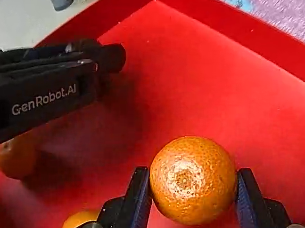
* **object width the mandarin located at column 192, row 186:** 3.5 cm
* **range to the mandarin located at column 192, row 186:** 10.3 cm
